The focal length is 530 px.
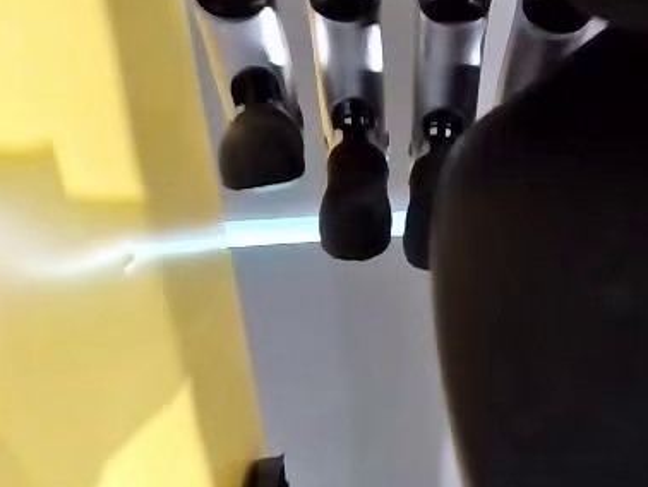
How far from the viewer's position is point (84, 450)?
8.46 inches

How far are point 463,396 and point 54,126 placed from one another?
0.20 meters

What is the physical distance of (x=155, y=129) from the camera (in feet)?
1.06

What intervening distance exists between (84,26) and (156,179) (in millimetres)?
90

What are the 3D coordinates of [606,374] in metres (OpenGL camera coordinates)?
(0.027, -0.012, -0.047)

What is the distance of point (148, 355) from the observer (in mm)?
284

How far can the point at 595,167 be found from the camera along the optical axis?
0.173ft

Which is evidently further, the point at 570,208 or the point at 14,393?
the point at 14,393

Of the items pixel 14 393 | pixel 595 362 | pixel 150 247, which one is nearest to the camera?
pixel 595 362

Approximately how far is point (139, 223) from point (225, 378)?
0.19 metres

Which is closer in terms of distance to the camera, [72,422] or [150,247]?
[72,422]

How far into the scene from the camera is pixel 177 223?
0.35 m

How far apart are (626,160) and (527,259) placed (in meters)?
0.01

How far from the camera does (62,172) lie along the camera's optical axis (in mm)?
217

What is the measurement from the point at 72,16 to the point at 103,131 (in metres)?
0.04

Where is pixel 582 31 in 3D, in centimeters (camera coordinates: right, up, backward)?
(3.4, 2.8, -6.9)

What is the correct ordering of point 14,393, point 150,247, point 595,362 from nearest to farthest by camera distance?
1. point 595,362
2. point 14,393
3. point 150,247

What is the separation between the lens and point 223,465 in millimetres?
408

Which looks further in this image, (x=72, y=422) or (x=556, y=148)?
(x=72, y=422)

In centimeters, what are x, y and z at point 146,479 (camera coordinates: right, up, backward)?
(-8.7, -11.7, -26.7)

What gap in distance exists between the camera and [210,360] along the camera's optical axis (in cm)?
39.8

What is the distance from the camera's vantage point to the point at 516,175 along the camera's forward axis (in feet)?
0.19

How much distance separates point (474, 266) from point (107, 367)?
0.718ft
